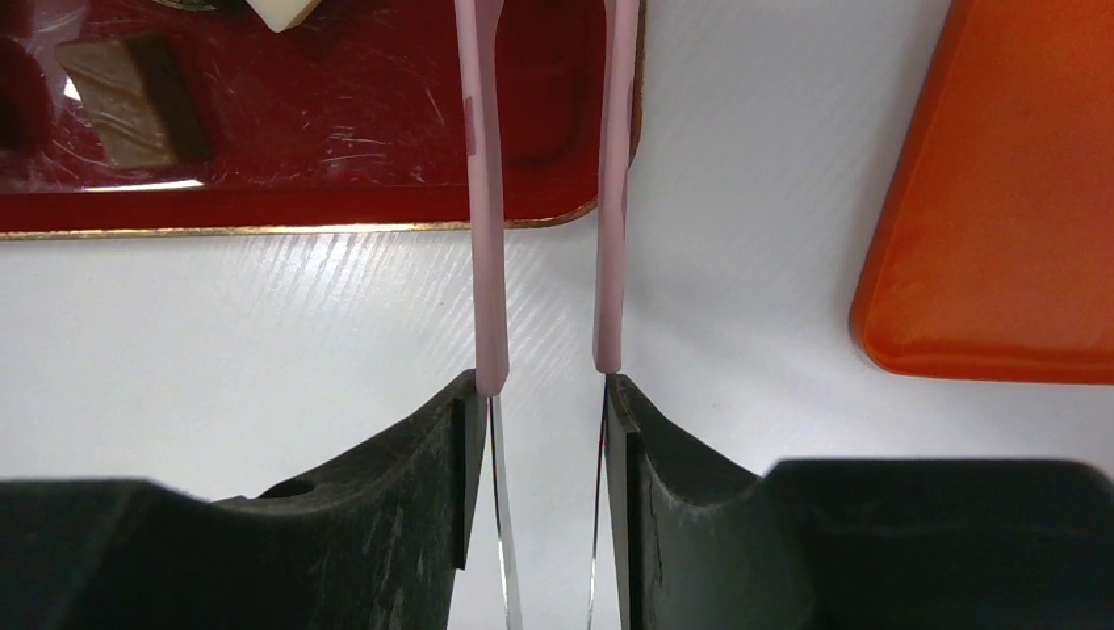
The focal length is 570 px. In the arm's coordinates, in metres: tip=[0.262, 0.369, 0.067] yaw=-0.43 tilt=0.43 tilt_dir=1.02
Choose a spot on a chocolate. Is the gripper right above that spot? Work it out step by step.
Chocolate: at (121, 71)
Where the gripper would land: (543, 293)
Error right in the picture: about -0.109 m
Error up in the picture: about 0.075 m
Picture right, in the arm's axes = (cos(yaw), sin(yaw)) = (cos(-0.43), sin(-0.43)) = (0.909, -0.417)
Picture up, in the arm's axes = (-sin(yaw), cos(yaw)) = (0.417, 0.909)
Move = error right * picture right + error up * picture up = -0.109 * (0.909, -0.417) + 0.075 * (0.417, 0.909) = (-0.068, 0.114) m
Goal = tip + move = (0.262, 0.369) + (-0.068, 0.114) = (0.194, 0.483) m
Length of the move = sqrt((-0.068)^2 + 0.114^2) = 0.133 m
Lined up (within 0.02 m)? 0.133 >= 0.02, so no
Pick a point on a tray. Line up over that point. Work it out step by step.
Tray: at (326, 99)
Where the gripper would land: (543, 293)
Error right in the picture: about -0.062 m
Error up in the picture: about 0.066 m
Picture right, in the arm's axes = (cos(yaw), sin(yaw)) = (cos(-0.43), sin(-0.43)) = (0.909, -0.417)
Picture up, in the arm's axes = (-sin(yaw), cos(yaw)) = (0.417, 0.909)
Move = error right * picture right + error up * picture up = -0.062 * (0.909, -0.417) + 0.066 * (0.417, 0.909) = (-0.029, 0.086) m
Goal = tip + move = (0.262, 0.369) + (-0.029, 0.086) = (0.233, 0.455) m
Length of the move = sqrt((-0.029)^2 + 0.086^2) = 0.091 m
Lined up to begin with (within 0.02 m)? 0.091 >= 0.02, so no
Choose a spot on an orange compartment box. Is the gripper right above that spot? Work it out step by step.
Orange compartment box: at (984, 298)
Where the gripper would land: (543, 293)
Error right in the picture: about 0.169 m
Error up in the picture: about -0.008 m
Picture right, in the arm's axes = (cos(yaw), sin(yaw)) = (cos(-0.43), sin(-0.43)) = (0.909, -0.417)
Picture up, in the arm's axes = (-sin(yaw), cos(yaw)) = (0.417, 0.909)
Move = error right * picture right + error up * picture up = 0.169 * (0.909, -0.417) + (-0.008) * (0.417, 0.909) = (0.150, -0.078) m
Goal = tip + move = (0.262, 0.369) + (0.150, -0.078) = (0.412, 0.291) m
Length of the move = sqrt(0.150^2 + (-0.078)^2) = 0.169 m
Lined up (within 0.02 m)? 0.169 >= 0.02, so no
